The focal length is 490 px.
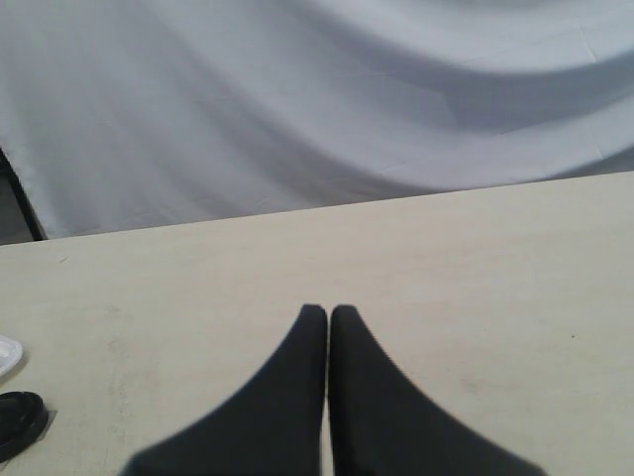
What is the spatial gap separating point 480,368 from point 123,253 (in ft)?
1.638

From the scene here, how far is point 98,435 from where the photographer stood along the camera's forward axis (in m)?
0.393

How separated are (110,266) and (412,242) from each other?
0.399m

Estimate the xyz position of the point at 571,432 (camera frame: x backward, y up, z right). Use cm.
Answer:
(-34.2, -14.9, 17.7)

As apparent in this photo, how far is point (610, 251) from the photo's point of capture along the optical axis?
1.772ft

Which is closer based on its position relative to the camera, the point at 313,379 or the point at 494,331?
the point at 313,379

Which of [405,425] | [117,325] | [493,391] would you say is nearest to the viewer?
[405,425]

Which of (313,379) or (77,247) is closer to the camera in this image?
(313,379)

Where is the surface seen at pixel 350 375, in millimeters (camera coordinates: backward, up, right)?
(-83, -27, 6)

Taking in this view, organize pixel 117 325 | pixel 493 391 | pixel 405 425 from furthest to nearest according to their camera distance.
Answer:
pixel 117 325, pixel 493 391, pixel 405 425

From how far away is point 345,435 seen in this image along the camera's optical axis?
0.074 meters

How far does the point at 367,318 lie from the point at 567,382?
7.02 inches

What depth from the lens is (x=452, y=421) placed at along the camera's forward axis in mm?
68

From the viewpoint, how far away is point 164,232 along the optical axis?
0.731 meters

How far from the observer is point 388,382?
0.266 feet

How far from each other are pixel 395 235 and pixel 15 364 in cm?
44.3

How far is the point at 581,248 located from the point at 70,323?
574 millimetres

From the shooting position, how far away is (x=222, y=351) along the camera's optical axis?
46.7 cm

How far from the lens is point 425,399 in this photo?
0.075 meters

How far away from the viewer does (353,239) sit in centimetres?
63.8

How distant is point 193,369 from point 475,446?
0.424 meters

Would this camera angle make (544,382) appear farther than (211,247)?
No

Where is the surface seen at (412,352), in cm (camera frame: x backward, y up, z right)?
(-43.3, -11.8, 8.6)
